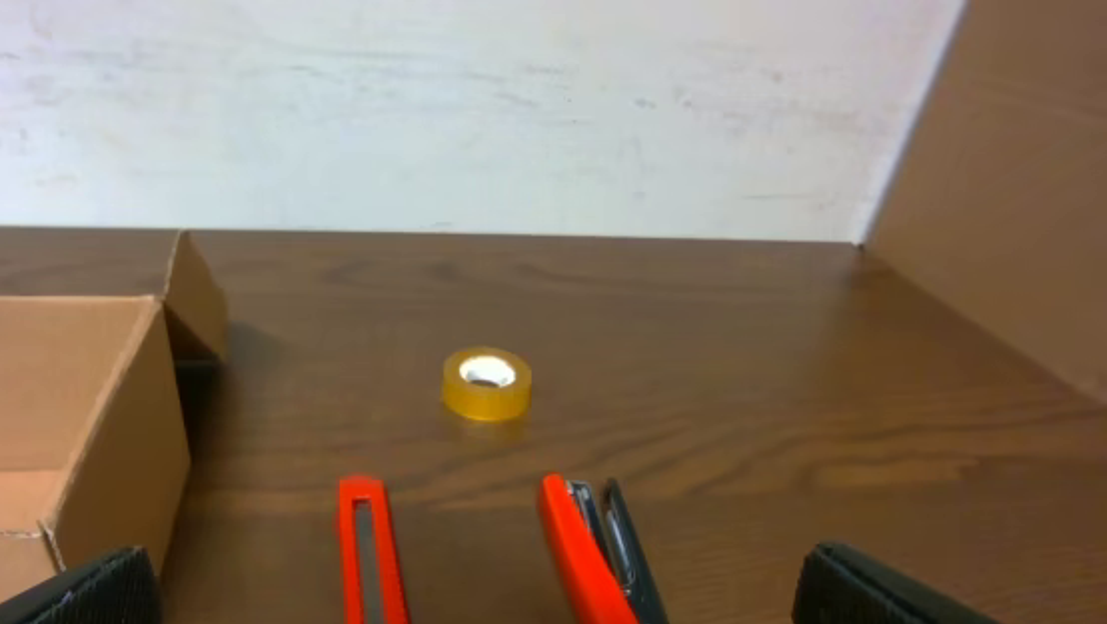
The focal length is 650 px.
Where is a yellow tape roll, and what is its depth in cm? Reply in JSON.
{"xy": [482, 373], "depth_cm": 41.7}
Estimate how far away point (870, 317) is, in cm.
55.6
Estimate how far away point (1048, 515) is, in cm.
36.6
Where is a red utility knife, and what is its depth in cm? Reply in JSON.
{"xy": [602, 567], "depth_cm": 28.1}
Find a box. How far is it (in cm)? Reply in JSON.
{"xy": [8, 443], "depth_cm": 31.5}
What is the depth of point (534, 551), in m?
0.31
